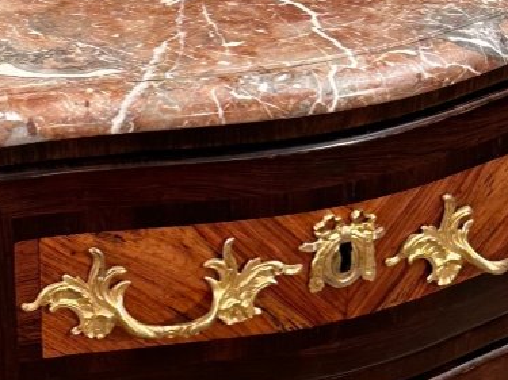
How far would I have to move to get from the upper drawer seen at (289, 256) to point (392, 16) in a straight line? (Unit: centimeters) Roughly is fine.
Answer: 15 centimeters
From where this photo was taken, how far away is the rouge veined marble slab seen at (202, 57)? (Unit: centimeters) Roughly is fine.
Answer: 151 centimeters
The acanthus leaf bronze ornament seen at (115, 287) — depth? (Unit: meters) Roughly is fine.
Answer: 1.51 meters
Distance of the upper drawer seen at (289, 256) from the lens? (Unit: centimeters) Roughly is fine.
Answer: 154 centimeters
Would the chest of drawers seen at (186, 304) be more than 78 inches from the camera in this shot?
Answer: No
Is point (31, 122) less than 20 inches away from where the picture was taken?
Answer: No
